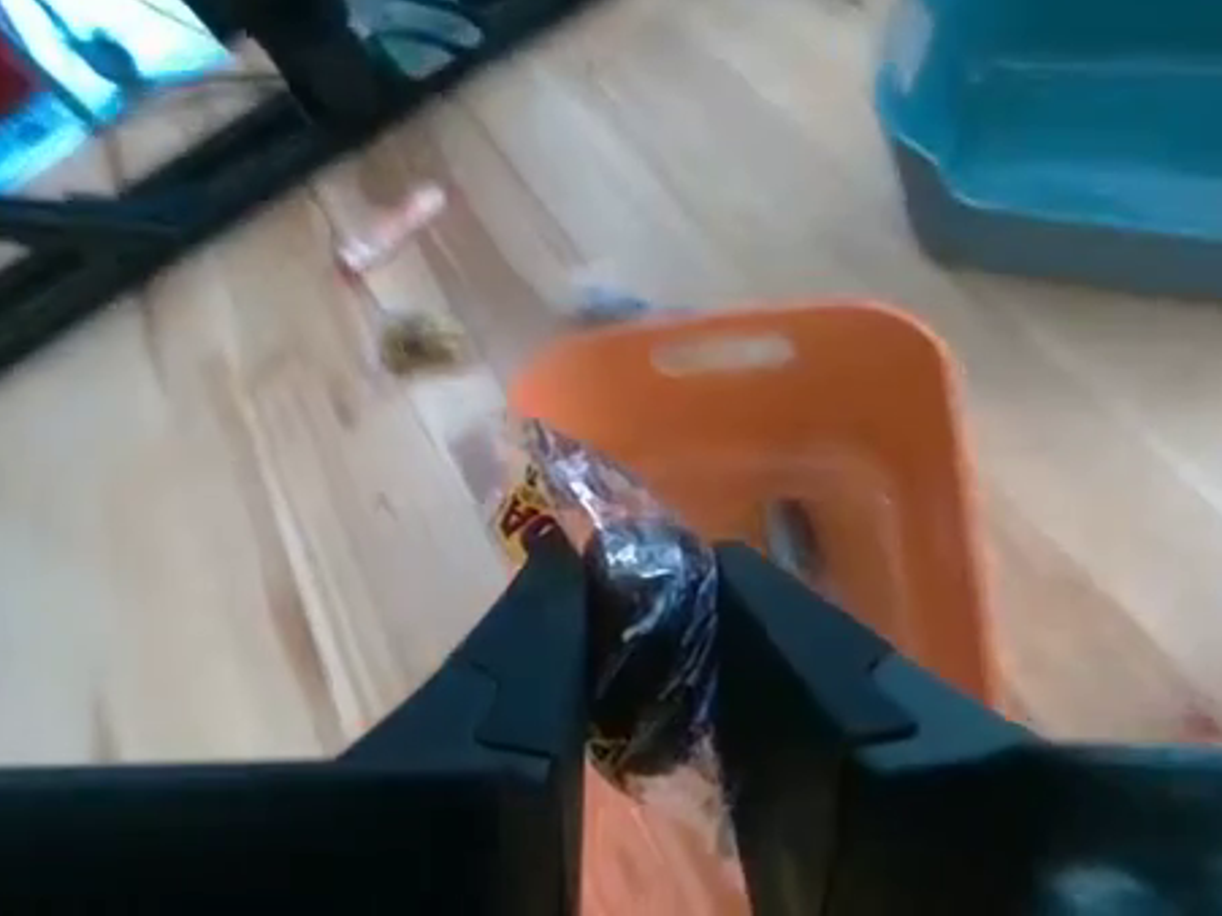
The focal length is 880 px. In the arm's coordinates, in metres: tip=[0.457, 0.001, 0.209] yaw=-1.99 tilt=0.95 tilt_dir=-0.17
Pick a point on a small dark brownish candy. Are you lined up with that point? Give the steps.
Small dark brownish candy: at (624, 586)
Where the gripper would land if lowered straight down: (653, 580)
Gap right in the image ≈ 0.001 m
Gap up in the image ≈ -0.006 m
Image right, in the arm's axes = (cos(yaw), sin(yaw)) = (cos(-1.99), sin(-1.99)) = (-0.407, -0.913)
Image up, in the arm's axes = (-sin(yaw), cos(yaw)) = (0.913, -0.407)
Move = gap right * image right + gap up * image up = 0.001 * (-0.407, -0.913) + (-0.006) * (0.913, -0.407) = (-0.006, 0.002) m
New position = tip + move = (0.457, 0.001) + (-0.006, 0.002) = (0.451, 0.003) m
Distance to move = sqrt((-0.006)^2 + 0.002^2) = 0.006 m
Lined up (within 0.02 m)? 0.006 < 0.02, so yes
